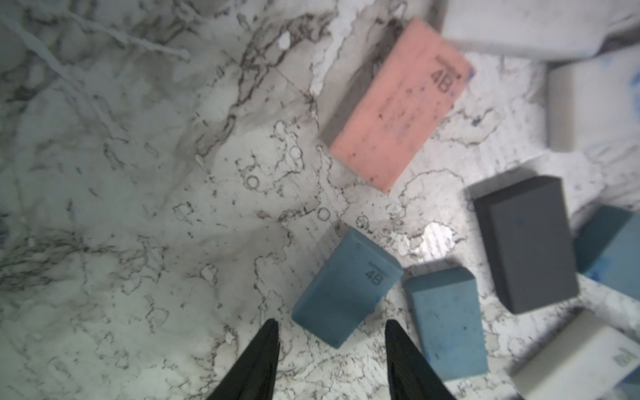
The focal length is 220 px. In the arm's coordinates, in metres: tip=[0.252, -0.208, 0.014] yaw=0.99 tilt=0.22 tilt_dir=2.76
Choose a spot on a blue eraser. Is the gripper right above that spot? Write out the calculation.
Blue eraser: pixel (361, 271)
Spot straight below the gripper: (327, 330)
Offset right in the image ≈ 0.014 m
Offset up in the image ≈ 0.028 m
Image right, in the arm's axes = (cos(yaw), sin(yaw)) = (cos(0.99), sin(0.99)) = (0.549, 0.836)
Image up, in the arm's axes = (-sin(yaw), cos(yaw)) = (-0.836, 0.549)
Move = offset right × image right + offset up × image up = 0.014 × (0.549, 0.836) + 0.028 × (-0.836, 0.549) = (-0.016, 0.027) m
Target = tip + move = (0.252, -0.208) + (-0.016, 0.027) = (0.236, -0.181) m
Length of the move = √((-0.016)² + 0.027²) = 0.031 m
Lined up (within 0.02 m)? 0.031 ≥ 0.02, so no
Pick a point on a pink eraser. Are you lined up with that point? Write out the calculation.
Pink eraser: pixel (418, 84)
Spot straight below the gripper: (327, 330)
Offset right in the image ≈ 0.028 m
Offset up in the image ≈ 0.088 m
Image right, in the arm's axes = (cos(yaw), sin(yaw)) = (cos(0.99), sin(0.99)) = (0.549, 0.836)
Image up, in the arm's axes = (-sin(yaw), cos(yaw)) = (-0.836, 0.549)
Move = offset right × image right + offset up × image up = 0.028 × (0.549, 0.836) + 0.088 × (-0.836, 0.549) = (-0.058, 0.072) m
Target = tip + move = (0.252, -0.208) + (-0.058, 0.072) = (0.194, -0.136) m
Length of the move = √((-0.058)² + 0.072²) = 0.092 m
Lined up (within 0.02 m)? 0.092 ≥ 0.02, so no
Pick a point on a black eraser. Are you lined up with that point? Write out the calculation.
Black eraser: pixel (521, 213)
Spot straight below the gripper: (327, 330)
Offset right in the image ≈ 0.066 m
Offset up in the image ≈ 0.051 m
Image right, in the arm's axes = (cos(yaw), sin(yaw)) = (cos(0.99), sin(0.99)) = (0.549, 0.836)
Image up, in the arm's axes = (-sin(yaw), cos(yaw)) = (-0.836, 0.549)
Move = offset right × image right + offset up × image up = 0.066 × (0.549, 0.836) + 0.051 × (-0.836, 0.549) = (-0.006, 0.083) m
Target = tip + move = (0.252, -0.208) + (-0.006, 0.083) = (0.246, -0.125) m
Length of the move = √((-0.006)² + 0.083²) = 0.083 m
Lined up (within 0.02 m)? 0.083 ≥ 0.02, so no
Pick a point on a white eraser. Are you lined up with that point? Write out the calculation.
White eraser: pixel (590, 357)
Spot straight below the gripper: (327, 330)
Offset right in the image ≈ 0.104 m
Offset up in the image ≈ -0.005 m
Image right, in the arm's axes = (cos(yaw), sin(yaw)) = (cos(0.99), sin(0.99)) = (0.549, 0.836)
Image up, in the arm's axes = (-sin(yaw), cos(yaw)) = (-0.836, 0.549)
Move = offset right × image right + offset up × image up = 0.104 × (0.549, 0.836) + (-0.005) × (-0.836, 0.549) = (0.061, 0.084) m
Target = tip + move = (0.252, -0.208) + (0.061, 0.084) = (0.313, -0.124) m
Length of the move = √(0.061² + 0.084²) = 0.104 m
Lined up (within 0.02 m)? 0.104 ≥ 0.02, so no
